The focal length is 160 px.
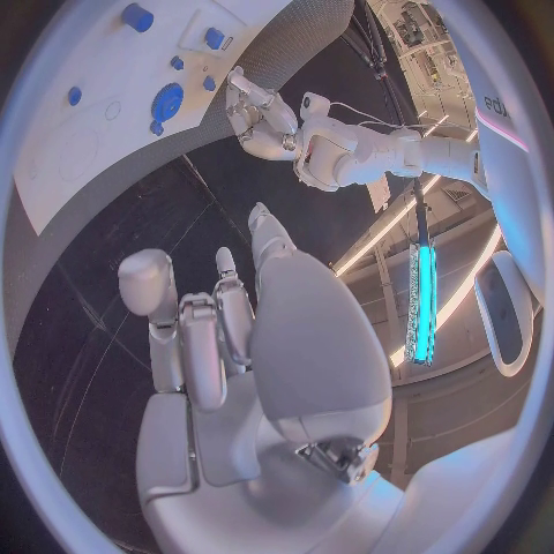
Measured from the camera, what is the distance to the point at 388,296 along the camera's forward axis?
7.047 ft

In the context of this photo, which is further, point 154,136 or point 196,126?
point 196,126

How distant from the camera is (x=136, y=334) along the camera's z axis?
21.91 inches

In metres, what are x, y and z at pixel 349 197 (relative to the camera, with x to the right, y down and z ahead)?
(0.596, -0.485, 1.058)

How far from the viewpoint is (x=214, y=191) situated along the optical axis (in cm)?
93.7

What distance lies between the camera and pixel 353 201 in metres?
1.071

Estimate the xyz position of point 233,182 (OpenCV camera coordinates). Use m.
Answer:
(-0.250, -0.493, 0.938)

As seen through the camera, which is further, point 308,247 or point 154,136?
point 308,247

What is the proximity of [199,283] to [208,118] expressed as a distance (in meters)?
0.661

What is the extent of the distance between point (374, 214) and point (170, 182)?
152.1 centimetres

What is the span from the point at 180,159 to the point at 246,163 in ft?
1.379

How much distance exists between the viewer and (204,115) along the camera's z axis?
0.304 m

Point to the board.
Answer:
(82, 151)

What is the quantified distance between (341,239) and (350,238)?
3.56 inches

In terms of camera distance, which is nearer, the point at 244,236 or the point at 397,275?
the point at 244,236

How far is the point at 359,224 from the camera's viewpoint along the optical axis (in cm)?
116.4

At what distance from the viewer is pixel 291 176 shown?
3.125 ft

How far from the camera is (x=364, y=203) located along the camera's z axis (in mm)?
1081
